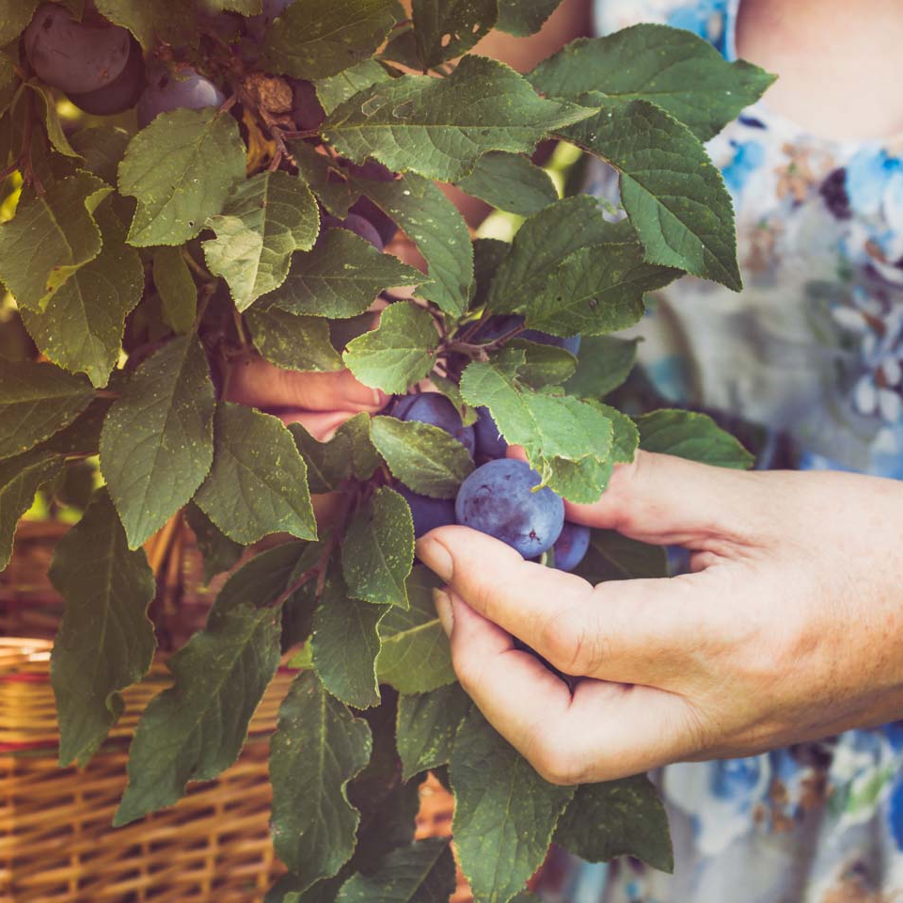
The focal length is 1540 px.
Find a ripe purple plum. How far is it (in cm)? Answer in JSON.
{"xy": [511, 506], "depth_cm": 41.8}
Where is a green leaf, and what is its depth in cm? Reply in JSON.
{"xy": [209, 692], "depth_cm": 43.4}
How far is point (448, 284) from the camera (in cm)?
40.7
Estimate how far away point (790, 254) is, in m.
0.569
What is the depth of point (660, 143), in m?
0.392
